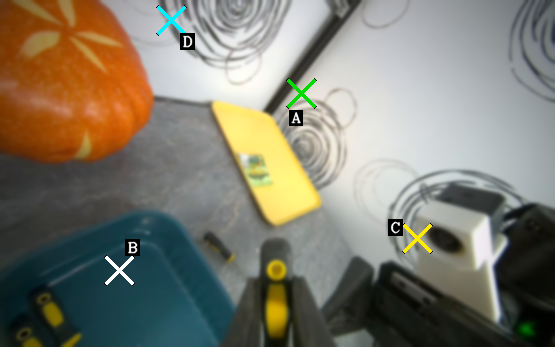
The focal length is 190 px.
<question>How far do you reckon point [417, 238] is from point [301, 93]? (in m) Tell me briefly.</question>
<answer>approx 0.672 m</answer>
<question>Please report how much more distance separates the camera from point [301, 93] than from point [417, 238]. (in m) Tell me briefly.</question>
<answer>0.585 m farther.</answer>
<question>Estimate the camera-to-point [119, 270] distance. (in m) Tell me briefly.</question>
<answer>It's roughly 0.244 m from the lens.</answer>
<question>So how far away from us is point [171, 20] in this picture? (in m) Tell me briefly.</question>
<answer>I'd estimate 0.384 m.</answer>
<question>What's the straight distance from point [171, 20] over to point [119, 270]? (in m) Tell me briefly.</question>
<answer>The distance is about 0.425 m.</answer>
